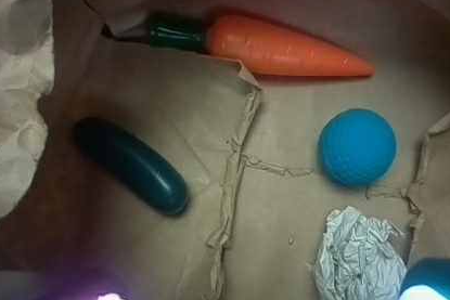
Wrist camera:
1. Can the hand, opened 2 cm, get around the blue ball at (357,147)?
No
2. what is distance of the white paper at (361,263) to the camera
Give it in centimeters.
16.8 cm
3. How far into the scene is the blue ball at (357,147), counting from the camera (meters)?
0.174 m
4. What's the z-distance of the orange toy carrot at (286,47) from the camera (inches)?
7.6 in
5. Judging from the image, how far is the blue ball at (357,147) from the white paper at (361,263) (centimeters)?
5.5 cm
